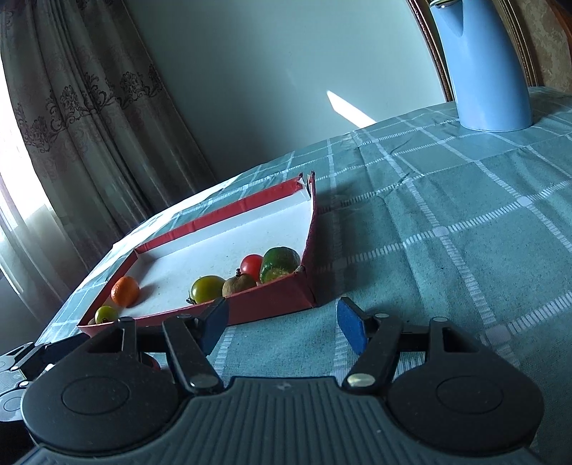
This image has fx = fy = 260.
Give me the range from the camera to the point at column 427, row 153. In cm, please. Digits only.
31.6

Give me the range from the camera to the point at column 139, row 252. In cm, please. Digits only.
41.3

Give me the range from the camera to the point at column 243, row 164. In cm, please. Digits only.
132.5

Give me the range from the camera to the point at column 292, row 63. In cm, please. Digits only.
93.7

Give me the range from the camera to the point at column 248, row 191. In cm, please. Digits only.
50.9

